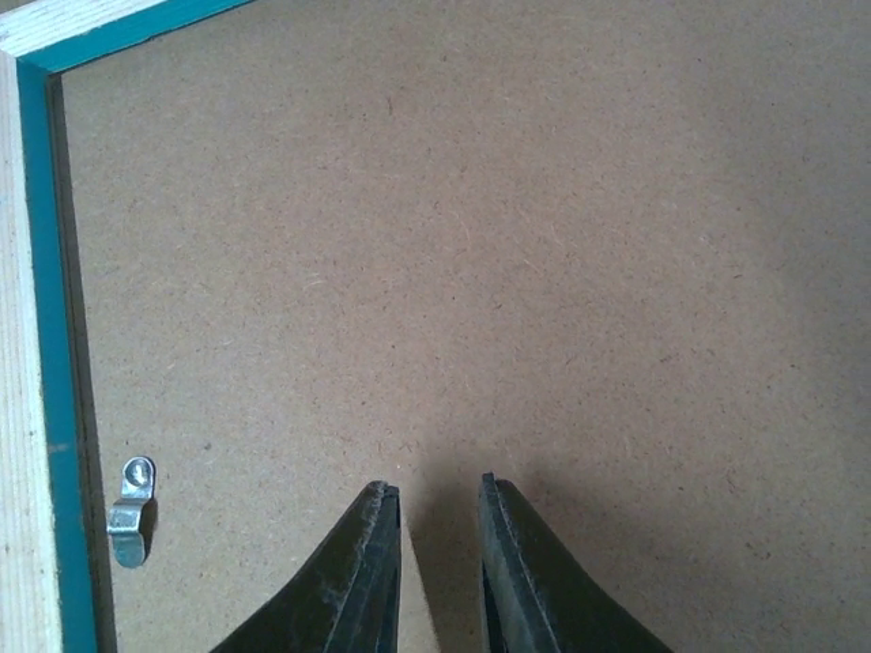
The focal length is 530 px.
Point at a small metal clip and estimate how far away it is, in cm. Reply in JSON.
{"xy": [128, 527], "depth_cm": 11.3}
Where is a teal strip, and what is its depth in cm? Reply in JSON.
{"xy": [123, 34], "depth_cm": 13.4}
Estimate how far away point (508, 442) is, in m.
0.106
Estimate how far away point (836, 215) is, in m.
0.103
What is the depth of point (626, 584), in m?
0.097
